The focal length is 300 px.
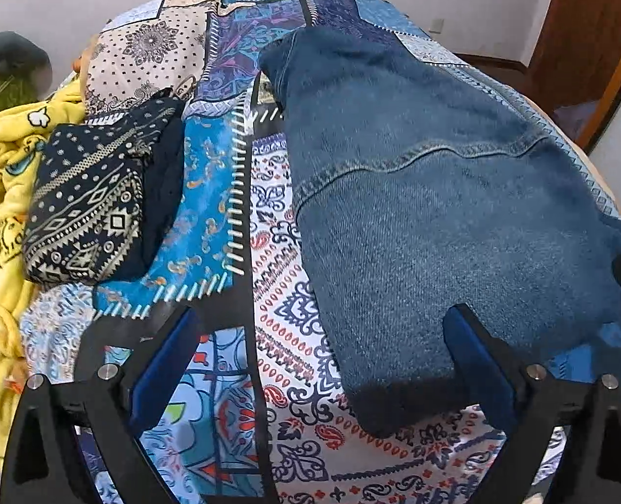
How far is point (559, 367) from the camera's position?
0.128 meters

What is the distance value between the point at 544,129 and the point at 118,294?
55.2 cm

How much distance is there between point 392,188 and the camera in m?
0.150

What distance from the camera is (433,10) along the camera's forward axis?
3.810 ft

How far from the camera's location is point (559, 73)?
1188 millimetres

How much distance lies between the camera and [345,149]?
17.2cm

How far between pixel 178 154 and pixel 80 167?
13.4 cm

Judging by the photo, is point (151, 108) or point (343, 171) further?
point (151, 108)

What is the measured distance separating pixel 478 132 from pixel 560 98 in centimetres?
208.3

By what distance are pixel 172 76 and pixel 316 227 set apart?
1.467ft

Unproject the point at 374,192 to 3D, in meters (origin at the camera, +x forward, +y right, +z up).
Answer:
(0.151, 0.033, 0.030)

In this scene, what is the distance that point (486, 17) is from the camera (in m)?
1.187

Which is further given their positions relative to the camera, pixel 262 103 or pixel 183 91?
pixel 183 91

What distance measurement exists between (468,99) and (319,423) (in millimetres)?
247

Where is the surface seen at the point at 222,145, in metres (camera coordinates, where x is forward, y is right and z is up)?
(0.267, -0.085, 0.101)

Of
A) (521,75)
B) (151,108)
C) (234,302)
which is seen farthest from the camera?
(521,75)

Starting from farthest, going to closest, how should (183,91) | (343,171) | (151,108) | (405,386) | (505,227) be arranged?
(183,91) > (151,108) > (343,171) > (505,227) > (405,386)

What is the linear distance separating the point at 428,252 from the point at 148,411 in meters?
0.124

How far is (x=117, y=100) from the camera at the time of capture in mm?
377

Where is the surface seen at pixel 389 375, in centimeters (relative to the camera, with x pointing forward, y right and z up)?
(11.2, 3.1, -5.0)

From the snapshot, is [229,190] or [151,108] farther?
[151,108]

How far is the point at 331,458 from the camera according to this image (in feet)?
0.414

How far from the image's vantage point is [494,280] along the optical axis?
0.378ft
